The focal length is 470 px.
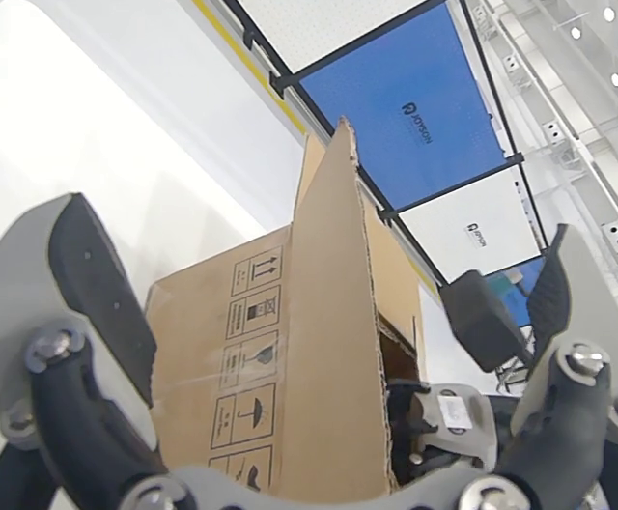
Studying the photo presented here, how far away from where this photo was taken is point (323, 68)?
8.444ft

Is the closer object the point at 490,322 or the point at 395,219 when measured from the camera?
the point at 490,322

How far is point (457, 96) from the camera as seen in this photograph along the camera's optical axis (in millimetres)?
2727

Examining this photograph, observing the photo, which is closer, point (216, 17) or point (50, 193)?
point (50, 193)

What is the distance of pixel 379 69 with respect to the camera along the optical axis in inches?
101.27

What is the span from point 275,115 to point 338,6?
26.19 inches

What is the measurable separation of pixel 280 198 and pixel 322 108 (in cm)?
86.2

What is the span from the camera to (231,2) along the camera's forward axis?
7.352 feet

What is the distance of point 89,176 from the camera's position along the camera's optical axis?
16.68 inches

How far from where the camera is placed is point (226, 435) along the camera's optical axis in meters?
0.29

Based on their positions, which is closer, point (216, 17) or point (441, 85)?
point (216, 17)

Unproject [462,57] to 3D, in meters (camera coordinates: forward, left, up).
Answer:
(2.505, -0.879, 1.132)

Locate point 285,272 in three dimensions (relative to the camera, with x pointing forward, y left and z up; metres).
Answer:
(0.332, 0.016, -0.012)

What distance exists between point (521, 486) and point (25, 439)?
0.08m

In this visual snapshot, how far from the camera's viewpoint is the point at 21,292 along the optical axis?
87 millimetres

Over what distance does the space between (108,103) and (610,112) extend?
7733 mm

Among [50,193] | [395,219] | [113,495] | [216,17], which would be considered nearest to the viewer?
[113,495]

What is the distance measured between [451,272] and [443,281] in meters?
0.15

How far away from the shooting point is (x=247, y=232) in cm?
63.2

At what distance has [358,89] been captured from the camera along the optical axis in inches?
106.18

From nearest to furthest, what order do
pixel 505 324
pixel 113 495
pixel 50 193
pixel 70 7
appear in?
1. pixel 113 495
2. pixel 505 324
3. pixel 50 193
4. pixel 70 7

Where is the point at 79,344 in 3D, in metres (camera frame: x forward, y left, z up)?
(0.082, 0.040, -0.015)

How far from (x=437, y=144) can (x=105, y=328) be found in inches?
125.85
